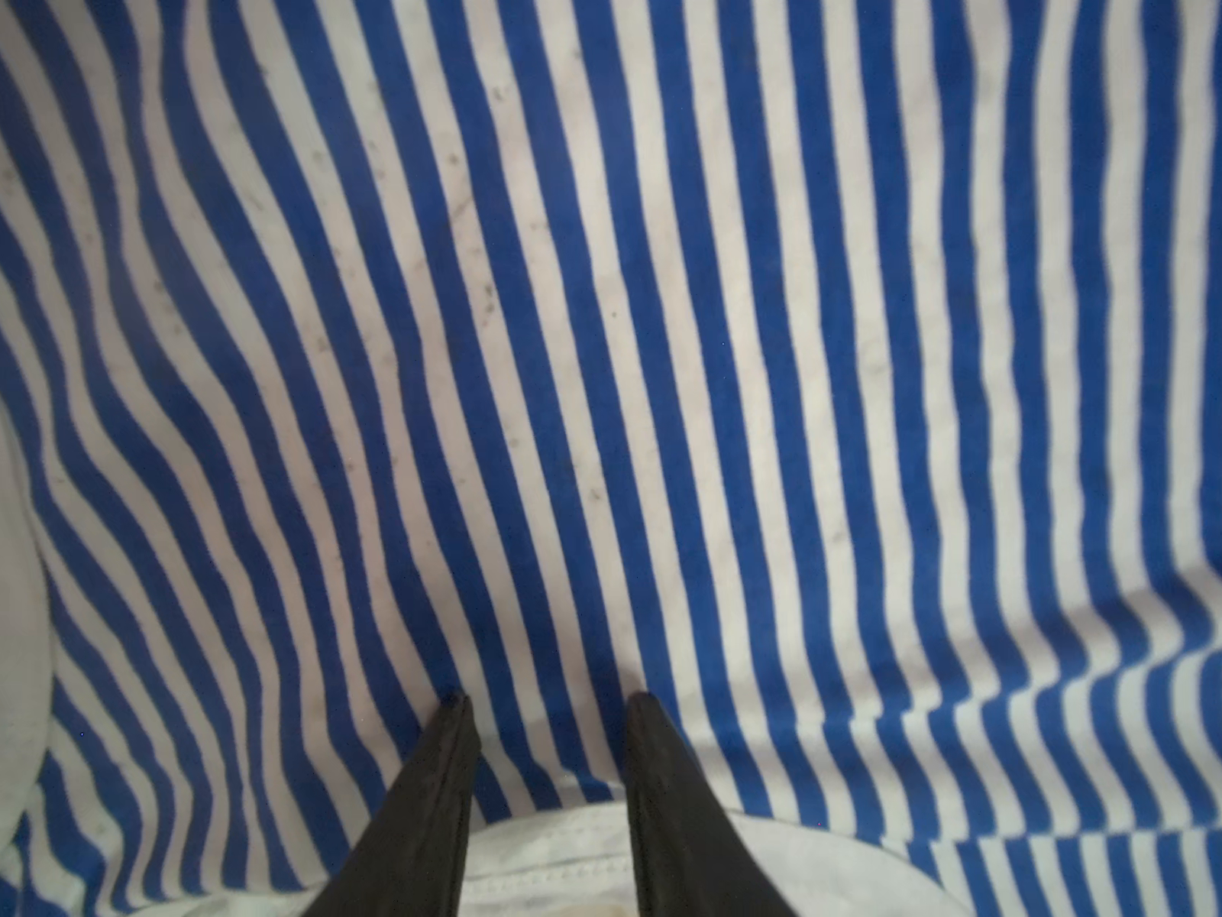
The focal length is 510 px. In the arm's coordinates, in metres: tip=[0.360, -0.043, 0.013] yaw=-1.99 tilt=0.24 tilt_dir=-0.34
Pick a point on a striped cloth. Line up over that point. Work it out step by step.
Striped cloth: at (547, 354)
Spot straight below the gripper: (539, 733)
Error right in the image ~ 0.002 m
Error up in the image ~ 0.065 m
Image right, in the arm's axes = (cos(yaw), sin(yaw)) = (cos(-1.99), sin(-1.99)) = (-0.407, -0.913)
Image up, in the arm's axes = (-sin(yaw), cos(yaw)) = (0.913, -0.407)
Move = error right * image right + error up * image up = 0.002 * (-0.407, -0.913) + 0.065 * (0.913, -0.407) = (0.059, -0.028) m
Goal = tip + move = (0.360, -0.043) + (0.059, -0.028) = (0.419, -0.071) m
Length of the move = sqrt(0.059**2 + (-0.028)**2) = 0.065 m
Lined up already (within 0.02 m)? 0.065 >= 0.02, so no
